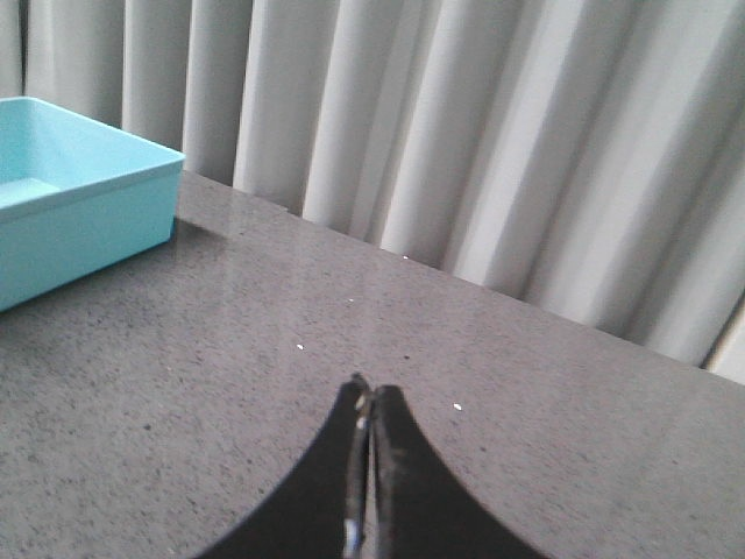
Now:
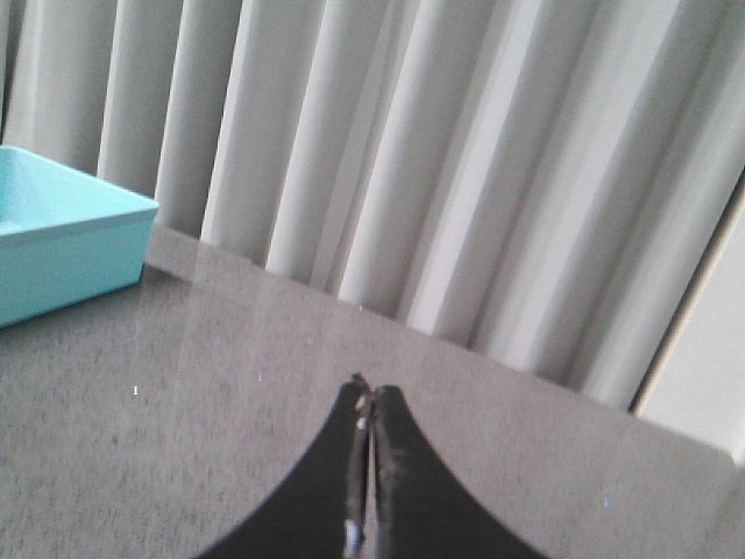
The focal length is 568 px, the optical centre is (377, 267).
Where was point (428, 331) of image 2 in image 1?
[480, 282]
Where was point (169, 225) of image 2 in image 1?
[199, 172]
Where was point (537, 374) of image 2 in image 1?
[600, 328]
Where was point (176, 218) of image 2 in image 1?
[206, 165]
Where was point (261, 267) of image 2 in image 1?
[298, 215]
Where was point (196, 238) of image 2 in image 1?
[228, 185]
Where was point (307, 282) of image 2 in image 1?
[347, 230]
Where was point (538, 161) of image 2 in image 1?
[608, 87]
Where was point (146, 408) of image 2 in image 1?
[180, 388]
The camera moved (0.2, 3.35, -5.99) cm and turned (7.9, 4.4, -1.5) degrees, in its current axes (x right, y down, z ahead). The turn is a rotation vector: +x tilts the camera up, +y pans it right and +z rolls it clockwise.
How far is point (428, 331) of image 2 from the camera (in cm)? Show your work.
In image 1: (480, 282)
Lens distortion: small
Without the rotation = (480, 282) rotated by (-7.9, -4.4, 1.5) degrees = (435, 363)
Shift in y = 363 − 331 = 32 px
Pixels from centre = 363 − 267 = 96 px
Depth = (focal length × move down − pixels from centre × move ahead) / shift = (568 × 3.35 − 96 × (-5.99)) / 32 = (1902.8 − (-575.04)) / 32 = 2477.84 / 32 = 77.4 cm
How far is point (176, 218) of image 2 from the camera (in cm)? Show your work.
In image 1: (206, 165)
Lens distortion: small
Without the rotation = (206, 165) rotated by (-7.9, -4.4, 1.5) degrees = (162, 238)
Shift in y = 238 − 218 = 20 px
Pixels from centre = 238 − 267 = -29 px
Depth = (focal length × move down − pixels from centre × move ahead) / shift = (568 × 3.35 − (-29) × (-5.99)) / 20 = (1902.8 − 173.71) / 20 = 1729.09 / 20 = 86.5 cm
